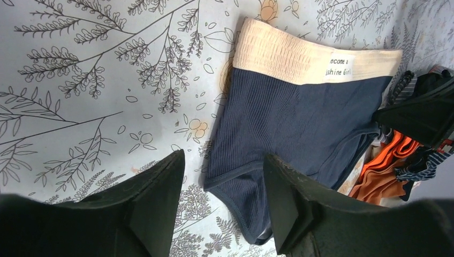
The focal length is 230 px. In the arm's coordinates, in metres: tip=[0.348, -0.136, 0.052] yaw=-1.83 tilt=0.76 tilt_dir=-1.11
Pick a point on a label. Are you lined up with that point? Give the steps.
Label: at (339, 67)
Going straight down, the gripper lands at: (194, 138)
Error right in the image ≈ 0.169 m
Error up in the image ≈ 0.043 m
Image right, in the arm's axes = (cos(yaw), sin(yaw)) = (cos(-1.83), sin(-1.83)) = (-0.256, -0.967)
Image up, in the arm's axes = (-sin(yaw), cos(yaw)) = (0.967, -0.256)
Move = error right * image right + error up * image up = 0.169 * (-0.256, -0.967) + 0.043 * (0.967, -0.256) = (-0.002, -0.174) m
Target = tip + move = (0.348, -0.136) + (-0.002, -0.174) = (0.346, -0.310) m
Length of the move = sqrt((-0.002)^2 + (-0.174)^2) = 0.174 m
Lined up (within 0.02 m)? 0.174 >= 0.02, so no
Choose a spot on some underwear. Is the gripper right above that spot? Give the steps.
Underwear: at (308, 87)
Going straight down, the gripper lands at: (194, 138)
Error right in the image ≈ 0.116 m
Error up in the image ≈ 0.029 m
Image right, in the arm's axes = (cos(yaw), sin(yaw)) = (cos(-1.83), sin(-1.83)) = (-0.256, -0.967)
Image up, in the arm's axes = (-sin(yaw), cos(yaw)) = (0.967, -0.256)
Move = error right * image right + error up * image up = 0.116 * (-0.256, -0.967) + 0.029 * (0.967, -0.256) = (-0.002, -0.120) m
Target = tip + move = (0.348, -0.136) + (-0.002, -0.120) = (0.346, -0.256) m
Length of the move = sqrt((-0.002)^2 + (-0.120)^2) = 0.120 m
Lined up (within 0.02 m)? 0.120 >= 0.02, so no
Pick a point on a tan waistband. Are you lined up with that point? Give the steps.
Tan waistband: at (273, 53)
Going straight down, the gripper lands at: (194, 138)
Error right in the image ≈ 0.066 m
Error up in the image ≈ 0.061 m
Image right, in the arm's axes = (cos(yaw), sin(yaw)) = (cos(-1.83), sin(-1.83)) = (-0.256, -0.967)
Image up, in the arm's axes = (-sin(yaw), cos(yaw)) = (0.967, -0.256)
Move = error right * image right + error up * image up = 0.066 * (-0.256, -0.967) + 0.061 * (0.967, -0.256) = (0.042, -0.079) m
Target = tip + move = (0.348, -0.136) + (0.042, -0.079) = (0.390, -0.215) m
Length of the move = sqrt(0.042^2 + (-0.079)^2) = 0.089 m
Lined up (within 0.02 m)? 0.089 >= 0.02, so no
